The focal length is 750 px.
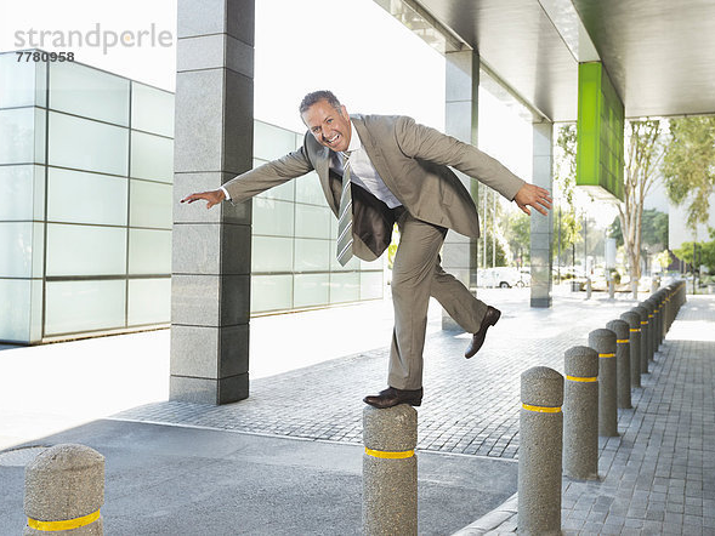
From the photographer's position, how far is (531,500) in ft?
15.1

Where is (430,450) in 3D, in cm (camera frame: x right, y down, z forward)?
(65, 162, 669)

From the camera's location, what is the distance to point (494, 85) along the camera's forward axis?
71.1ft

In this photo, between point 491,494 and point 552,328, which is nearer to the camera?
point 491,494

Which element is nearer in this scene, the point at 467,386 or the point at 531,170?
the point at 467,386

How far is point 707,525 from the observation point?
4748 millimetres

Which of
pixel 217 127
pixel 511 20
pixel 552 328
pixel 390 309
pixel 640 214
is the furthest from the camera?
pixel 640 214

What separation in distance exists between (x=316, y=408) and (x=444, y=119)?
10841 mm

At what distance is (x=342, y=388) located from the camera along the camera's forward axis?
9930mm

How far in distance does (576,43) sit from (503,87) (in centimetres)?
623

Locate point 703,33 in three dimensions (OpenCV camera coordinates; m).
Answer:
(7.08, -4.81, 15.42)

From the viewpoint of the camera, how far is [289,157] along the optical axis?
16.6ft

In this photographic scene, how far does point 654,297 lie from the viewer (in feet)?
46.2

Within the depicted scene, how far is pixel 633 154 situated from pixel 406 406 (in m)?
35.3

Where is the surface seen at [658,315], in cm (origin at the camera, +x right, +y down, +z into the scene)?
(589, 94, 1475)

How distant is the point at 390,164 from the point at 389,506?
194cm

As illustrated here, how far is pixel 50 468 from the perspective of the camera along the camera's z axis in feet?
8.60

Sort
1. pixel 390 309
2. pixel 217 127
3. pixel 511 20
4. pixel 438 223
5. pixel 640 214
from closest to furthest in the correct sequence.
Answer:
pixel 438 223 < pixel 217 127 < pixel 511 20 < pixel 390 309 < pixel 640 214

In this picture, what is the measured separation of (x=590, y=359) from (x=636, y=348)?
15.4 ft

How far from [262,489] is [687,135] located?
112 ft

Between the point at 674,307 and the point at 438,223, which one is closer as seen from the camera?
the point at 438,223

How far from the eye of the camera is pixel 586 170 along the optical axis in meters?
16.6

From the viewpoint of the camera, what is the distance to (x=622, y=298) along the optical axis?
111 feet
